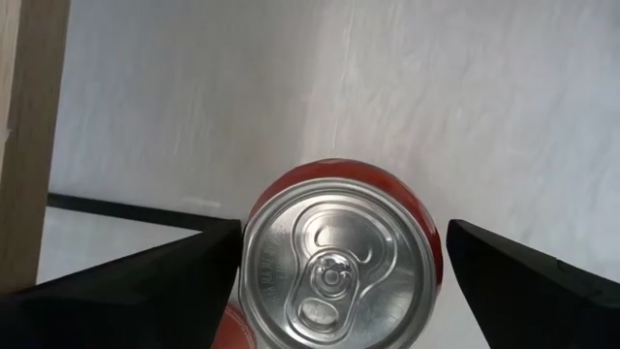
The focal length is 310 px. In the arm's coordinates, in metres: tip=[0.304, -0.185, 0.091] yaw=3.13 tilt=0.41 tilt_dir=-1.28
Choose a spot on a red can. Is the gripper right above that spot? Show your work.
Red can: pixel (339, 262)
Where the gripper would land: (342, 232)
Error right in the picture ~ 0.000 m
Error up in the picture ~ -0.005 m
Picture right, in the arm's axes = (cos(yaw), sin(yaw)) = (cos(3.13), sin(3.13)) = (-1.000, 0.012)
Picture up, in the arm's axes = (-sin(yaw), cos(yaw)) = (-0.012, -1.000)
Move = error right * picture right + error up * picture up = 0.000 * (-1.000, 0.012) + (-0.005) * (-0.012, -1.000) = (0.000, 0.005) m
New position = tip + move = (0.304, -0.185) + (0.000, 0.005) = (0.304, -0.180) m
Distance to move = sqrt(0.000**2 + 0.005**2) = 0.005 m
Lined up (within 0.02 m)? 0.005 < 0.02, so yes
